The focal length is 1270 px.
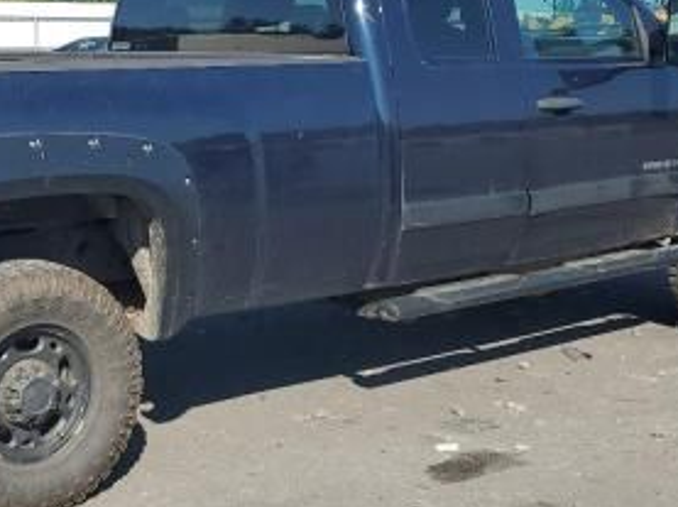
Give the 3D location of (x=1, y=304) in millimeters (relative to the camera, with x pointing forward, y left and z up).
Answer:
(4096, 1115, -172)

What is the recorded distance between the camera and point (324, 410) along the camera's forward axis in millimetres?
5721

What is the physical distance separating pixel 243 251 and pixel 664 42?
273 cm

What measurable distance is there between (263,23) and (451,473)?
214 cm

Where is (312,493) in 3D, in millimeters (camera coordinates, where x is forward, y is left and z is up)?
(4728, 103, -885)

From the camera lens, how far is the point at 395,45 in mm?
5273

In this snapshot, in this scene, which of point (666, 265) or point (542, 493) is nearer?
point (542, 493)

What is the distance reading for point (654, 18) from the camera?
6.46 meters

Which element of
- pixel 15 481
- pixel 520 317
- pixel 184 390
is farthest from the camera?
pixel 520 317

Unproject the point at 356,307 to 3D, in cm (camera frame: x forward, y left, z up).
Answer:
(549, -7, -23)

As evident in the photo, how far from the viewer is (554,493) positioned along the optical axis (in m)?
4.81

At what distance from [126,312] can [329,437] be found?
3.58 feet

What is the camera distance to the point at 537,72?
582 centimetres

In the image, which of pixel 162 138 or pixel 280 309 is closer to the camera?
pixel 162 138

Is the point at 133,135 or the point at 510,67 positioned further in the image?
the point at 510,67

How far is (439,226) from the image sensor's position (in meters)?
5.40

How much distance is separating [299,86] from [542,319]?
305 cm

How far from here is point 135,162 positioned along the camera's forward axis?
169 inches

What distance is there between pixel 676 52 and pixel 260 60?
2.46 meters

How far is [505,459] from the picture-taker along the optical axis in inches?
203

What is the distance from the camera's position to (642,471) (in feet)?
16.6

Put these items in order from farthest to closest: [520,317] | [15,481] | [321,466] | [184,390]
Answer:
1. [520,317]
2. [184,390]
3. [321,466]
4. [15,481]

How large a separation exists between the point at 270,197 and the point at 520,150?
1.43 m
